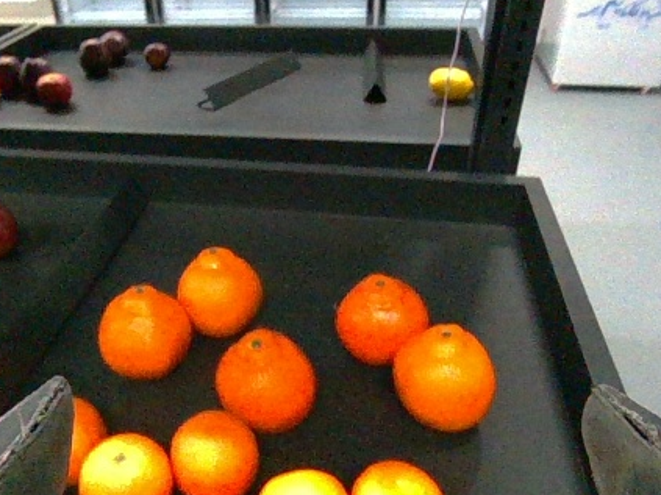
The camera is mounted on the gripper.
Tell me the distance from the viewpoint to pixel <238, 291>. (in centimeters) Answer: 69.7
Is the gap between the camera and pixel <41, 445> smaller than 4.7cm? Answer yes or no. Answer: No.
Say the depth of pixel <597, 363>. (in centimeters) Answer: 61.8
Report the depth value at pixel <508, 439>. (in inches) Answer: 24.1
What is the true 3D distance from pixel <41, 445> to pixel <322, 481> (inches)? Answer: 17.5
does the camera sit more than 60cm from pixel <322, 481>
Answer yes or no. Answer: No.
